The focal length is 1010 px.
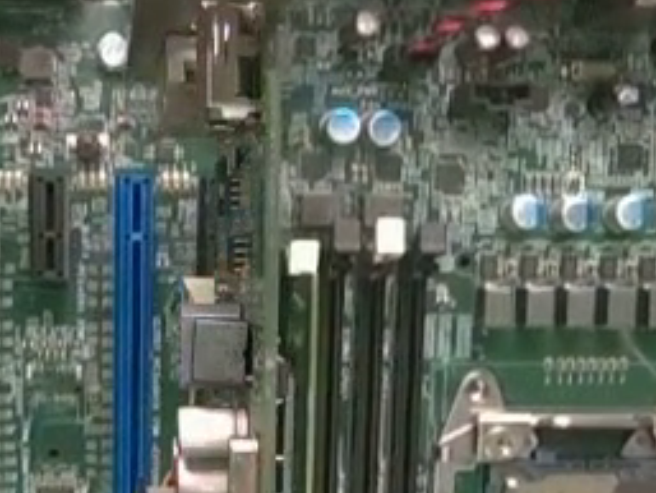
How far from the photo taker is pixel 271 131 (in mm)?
126

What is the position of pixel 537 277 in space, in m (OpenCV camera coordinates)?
(0.051, 0.008, 0.266)

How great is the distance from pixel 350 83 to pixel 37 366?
10.4 centimetres

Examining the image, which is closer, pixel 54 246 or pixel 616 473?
pixel 54 246

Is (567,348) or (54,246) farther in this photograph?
(567,348)

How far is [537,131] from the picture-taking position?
265 mm

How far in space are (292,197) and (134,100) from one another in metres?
0.045

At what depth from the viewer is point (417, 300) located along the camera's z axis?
9.99 inches

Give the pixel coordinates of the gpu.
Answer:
(197,435)

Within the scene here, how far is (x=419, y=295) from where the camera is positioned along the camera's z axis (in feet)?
0.831

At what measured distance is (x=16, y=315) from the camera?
0.237 metres

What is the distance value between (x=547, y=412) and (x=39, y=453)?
5.08 inches

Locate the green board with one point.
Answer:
[34,358]

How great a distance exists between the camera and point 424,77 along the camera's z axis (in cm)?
25.8

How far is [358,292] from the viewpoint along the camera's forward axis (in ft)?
0.829

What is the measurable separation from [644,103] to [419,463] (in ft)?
0.344

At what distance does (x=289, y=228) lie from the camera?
0.253 meters

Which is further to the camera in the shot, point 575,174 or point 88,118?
point 575,174

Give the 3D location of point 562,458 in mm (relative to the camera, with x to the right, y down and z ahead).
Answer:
(58, 54, 268)
